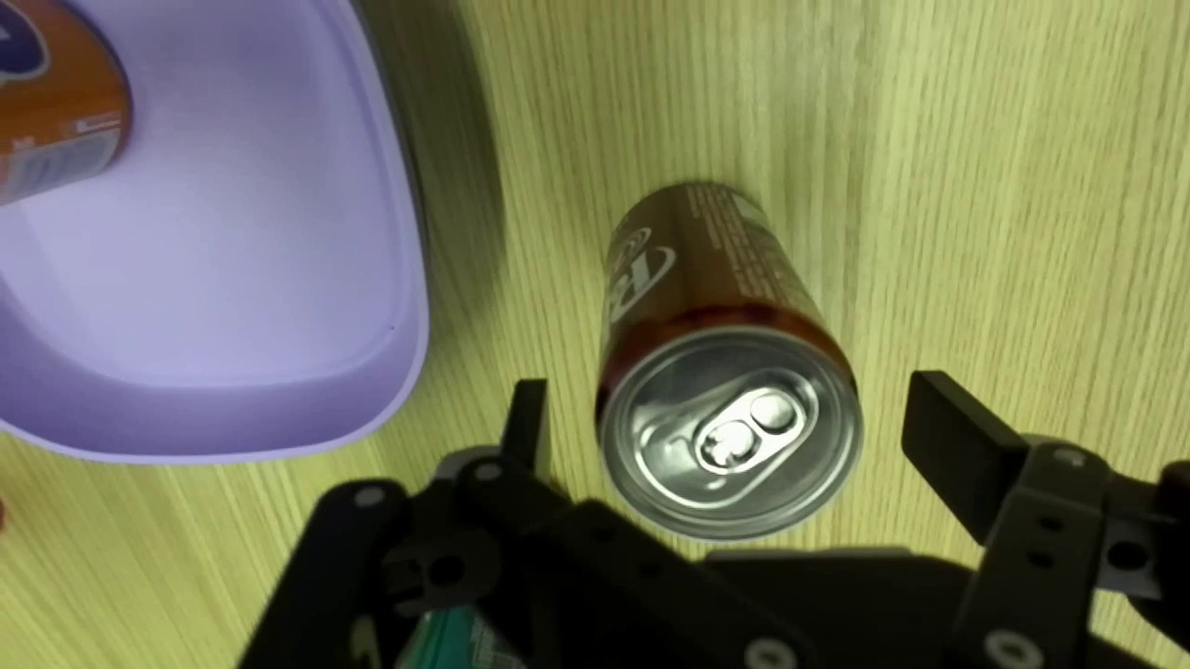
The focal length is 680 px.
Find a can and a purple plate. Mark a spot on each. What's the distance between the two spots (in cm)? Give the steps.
Can: pixel (729, 419), depth ≈ 14.0 cm
Purple plate: pixel (217, 312), depth ≈ 24.8 cm
Offset across the image ≈ 16.9 cm
Depth offset = 24.8 − 14.0 = 10.8 cm
Total distance = √(offset across the image² + depth offset²) = √(16.9² + 10.8²) = 20.1 cm
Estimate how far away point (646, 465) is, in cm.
14.5
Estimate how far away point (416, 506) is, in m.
0.11
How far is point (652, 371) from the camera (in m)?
0.14
